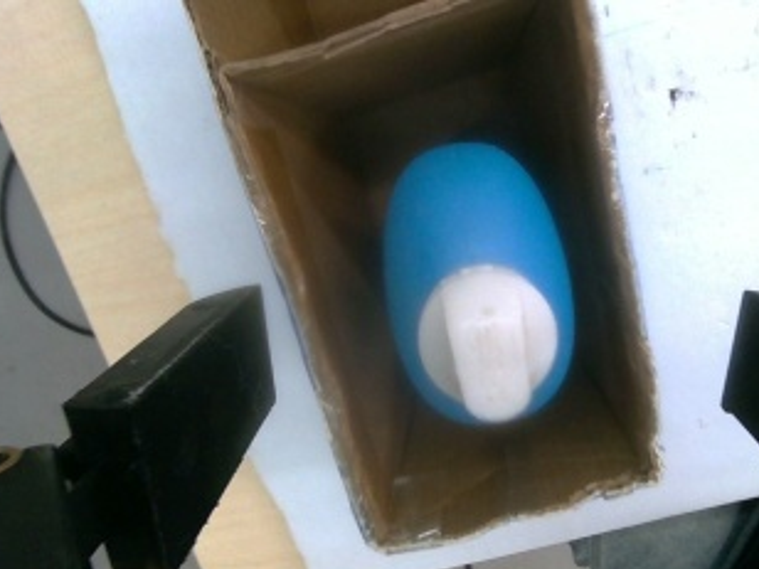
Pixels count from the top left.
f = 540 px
> Can you estimate how wide the white cap actually is? Roughly is fine.
The width of the white cap is 3 cm.
> Grasp planning: width of the blue bottle? Roughly is fine.
The span of the blue bottle from edge to edge is 5 cm.
> Say the depth of the white cap. Roughly is fine.
The white cap lies at roughly 12 cm from the camera.
> distance from camera to the blue bottle? Roughly is fine.
Along the camera's viewing axis, the blue bottle is 13 cm out.
